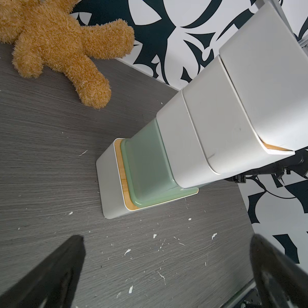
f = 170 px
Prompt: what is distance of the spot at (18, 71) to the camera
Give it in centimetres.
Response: From the viewpoint of this photo, the spot at (18, 71) is 33.4 cm away.

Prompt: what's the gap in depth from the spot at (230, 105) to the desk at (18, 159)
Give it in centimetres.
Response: The camera's distance to the desk at (18, 159) is greater than its distance to the spot at (230, 105) by 13.2 cm.

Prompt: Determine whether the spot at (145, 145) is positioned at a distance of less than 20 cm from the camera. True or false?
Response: false

